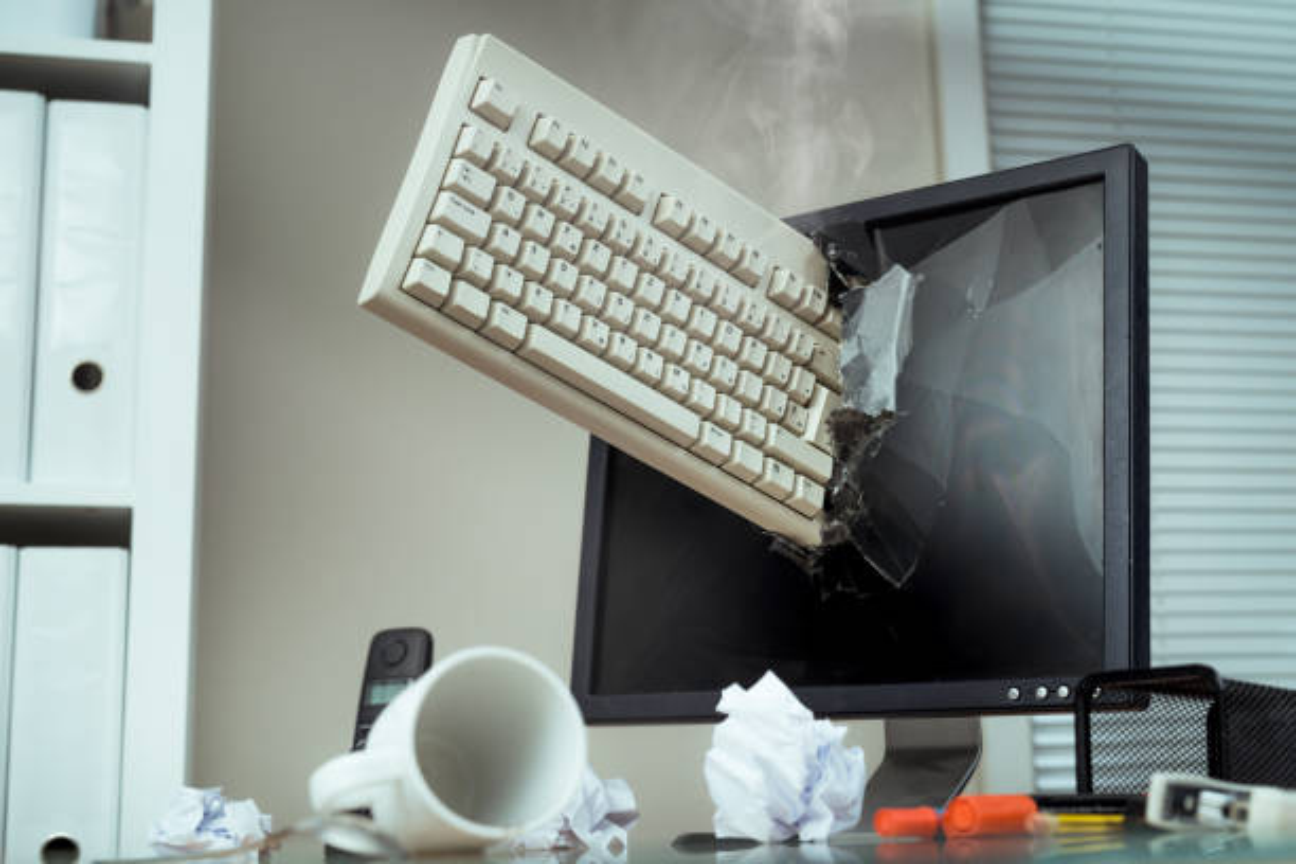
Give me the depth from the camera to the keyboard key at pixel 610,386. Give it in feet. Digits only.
4.0

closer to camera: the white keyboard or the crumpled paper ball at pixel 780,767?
crumpled paper ball

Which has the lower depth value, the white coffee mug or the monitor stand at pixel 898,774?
white coffee mug

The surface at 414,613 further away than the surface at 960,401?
Yes

